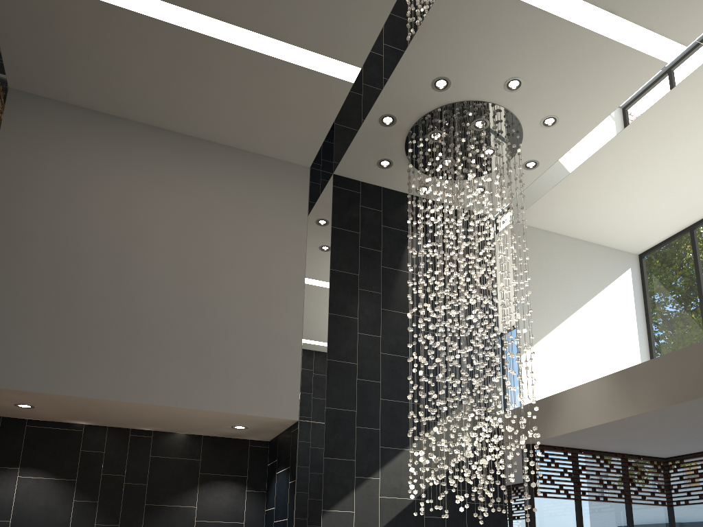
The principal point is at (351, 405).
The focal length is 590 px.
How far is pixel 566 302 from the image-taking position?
8206 millimetres

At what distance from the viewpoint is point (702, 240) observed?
801cm

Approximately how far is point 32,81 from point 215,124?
1797 mm

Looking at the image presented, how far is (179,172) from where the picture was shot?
650 centimetres

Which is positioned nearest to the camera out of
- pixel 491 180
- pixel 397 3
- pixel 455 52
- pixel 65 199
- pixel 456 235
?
pixel 397 3

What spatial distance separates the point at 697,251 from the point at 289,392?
5970mm

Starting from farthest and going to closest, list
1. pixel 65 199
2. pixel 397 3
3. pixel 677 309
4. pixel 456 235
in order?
pixel 677 309 > pixel 456 235 > pixel 65 199 > pixel 397 3

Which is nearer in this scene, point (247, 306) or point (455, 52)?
point (455, 52)

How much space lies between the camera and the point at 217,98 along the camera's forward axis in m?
6.10

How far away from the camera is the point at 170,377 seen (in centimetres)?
595

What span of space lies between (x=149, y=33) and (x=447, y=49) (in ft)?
8.93

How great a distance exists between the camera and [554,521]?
728 cm

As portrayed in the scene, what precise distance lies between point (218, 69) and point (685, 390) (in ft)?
17.5

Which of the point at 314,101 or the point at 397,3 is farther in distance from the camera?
the point at 314,101

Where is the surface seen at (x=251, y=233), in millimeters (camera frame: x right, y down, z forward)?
(-1123, -1934, 6654)

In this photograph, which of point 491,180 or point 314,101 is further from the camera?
point 491,180

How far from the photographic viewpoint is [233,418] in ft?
20.7

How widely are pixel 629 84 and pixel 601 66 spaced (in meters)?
0.42

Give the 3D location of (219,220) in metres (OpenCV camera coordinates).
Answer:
(-1.46, -2.05, 6.55)

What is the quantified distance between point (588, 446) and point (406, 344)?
8.63 feet

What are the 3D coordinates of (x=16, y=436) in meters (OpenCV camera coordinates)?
(-3.67, 0.34, 6.47)

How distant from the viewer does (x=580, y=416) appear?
6531mm

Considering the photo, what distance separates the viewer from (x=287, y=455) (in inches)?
261
